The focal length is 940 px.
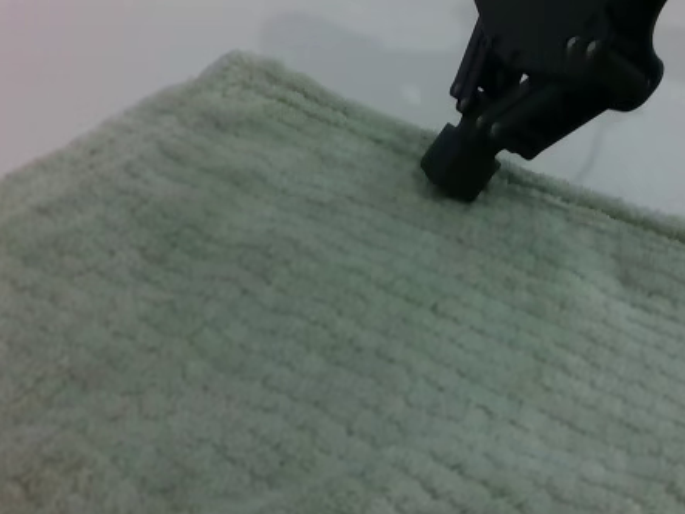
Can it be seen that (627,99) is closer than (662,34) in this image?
Yes

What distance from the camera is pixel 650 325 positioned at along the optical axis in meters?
0.298

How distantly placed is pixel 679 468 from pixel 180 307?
0.147m

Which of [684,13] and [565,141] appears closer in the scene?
[565,141]

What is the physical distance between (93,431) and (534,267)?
15.3 centimetres

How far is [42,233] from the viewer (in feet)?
0.979

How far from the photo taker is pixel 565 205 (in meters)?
0.345

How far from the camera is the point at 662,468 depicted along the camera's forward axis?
25.2 centimetres

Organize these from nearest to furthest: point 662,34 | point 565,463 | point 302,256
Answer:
1. point 565,463
2. point 302,256
3. point 662,34

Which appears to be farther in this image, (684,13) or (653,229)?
(684,13)

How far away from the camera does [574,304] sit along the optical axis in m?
0.302

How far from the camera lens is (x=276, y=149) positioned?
352 mm

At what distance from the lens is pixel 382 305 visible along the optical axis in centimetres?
29.1

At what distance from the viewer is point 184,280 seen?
289 millimetres

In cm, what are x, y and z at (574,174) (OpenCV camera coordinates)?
(9.1, -3.3, 37.1)

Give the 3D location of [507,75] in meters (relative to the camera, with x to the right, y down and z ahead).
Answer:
(0.057, -0.063, 0.327)

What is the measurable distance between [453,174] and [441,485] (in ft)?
0.421

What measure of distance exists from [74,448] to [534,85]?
181 millimetres

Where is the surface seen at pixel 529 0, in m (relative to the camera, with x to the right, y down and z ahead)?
(0.061, -0.084, 0.311)

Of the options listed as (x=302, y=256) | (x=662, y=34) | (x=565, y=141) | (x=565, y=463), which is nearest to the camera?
(x=565, y=463)

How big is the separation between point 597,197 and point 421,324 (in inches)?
3.94

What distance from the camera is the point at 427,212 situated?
33.2cm

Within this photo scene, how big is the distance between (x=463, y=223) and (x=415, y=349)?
68 mm
